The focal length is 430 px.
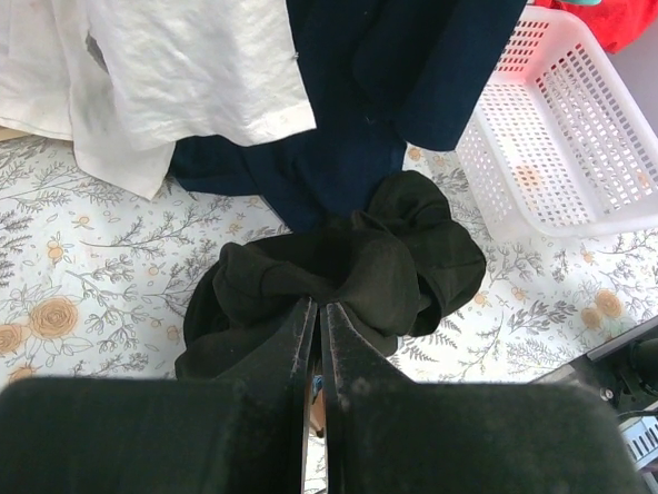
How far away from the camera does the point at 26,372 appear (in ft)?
1.218

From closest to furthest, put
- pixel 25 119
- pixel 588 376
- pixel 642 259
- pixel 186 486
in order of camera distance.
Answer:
1. pixel 186 486
2. pixel 25 119
3. pixel 588 376
4. pixel 642 259

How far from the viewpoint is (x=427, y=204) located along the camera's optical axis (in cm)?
50.1

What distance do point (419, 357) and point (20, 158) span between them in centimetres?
47.6

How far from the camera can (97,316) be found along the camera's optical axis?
405 millimetres

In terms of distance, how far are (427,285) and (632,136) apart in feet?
1.380

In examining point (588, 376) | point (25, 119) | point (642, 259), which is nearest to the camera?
point (25, 119)

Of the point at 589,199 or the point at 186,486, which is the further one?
the point at 589,199

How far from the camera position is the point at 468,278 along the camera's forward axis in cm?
44.5

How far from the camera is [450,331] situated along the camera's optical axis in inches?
19.48

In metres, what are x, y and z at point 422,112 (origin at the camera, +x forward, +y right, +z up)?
(0.319, 0.069, 0.099)

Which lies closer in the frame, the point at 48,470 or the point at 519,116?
the point at 48,470

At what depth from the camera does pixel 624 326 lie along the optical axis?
56.3cm

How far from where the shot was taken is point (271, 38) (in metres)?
0.268

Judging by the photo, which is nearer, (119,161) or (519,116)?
(119,161)

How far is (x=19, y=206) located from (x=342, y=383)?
0.476 m

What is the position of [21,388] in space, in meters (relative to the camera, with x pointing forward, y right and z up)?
(0.034, -0.025, -0.011)

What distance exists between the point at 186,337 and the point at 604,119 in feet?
2.082

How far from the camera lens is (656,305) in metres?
0.593

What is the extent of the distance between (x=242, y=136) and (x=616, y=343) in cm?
52.6

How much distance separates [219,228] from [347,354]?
403mm

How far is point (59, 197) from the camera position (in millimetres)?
441

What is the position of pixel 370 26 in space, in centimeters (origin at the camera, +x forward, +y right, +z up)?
(33.5, 3.2, 17.1)
